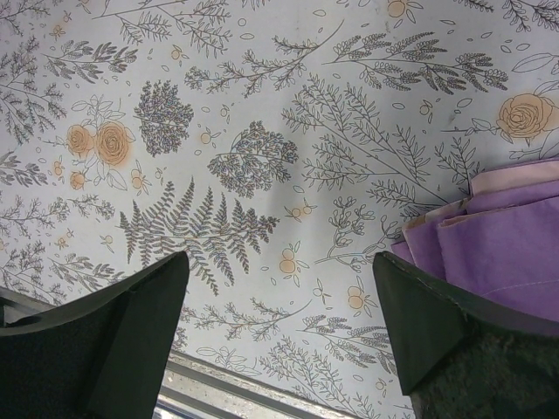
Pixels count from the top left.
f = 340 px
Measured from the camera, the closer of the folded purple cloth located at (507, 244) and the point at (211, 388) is the folded purple cloth located at (507, 244).
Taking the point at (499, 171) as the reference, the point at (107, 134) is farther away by 10.4 cm.
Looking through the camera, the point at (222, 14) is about 25.7 cm away.
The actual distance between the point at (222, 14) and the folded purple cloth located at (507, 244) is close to 25.3 cm.
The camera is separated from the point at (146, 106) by 29.0 cm.
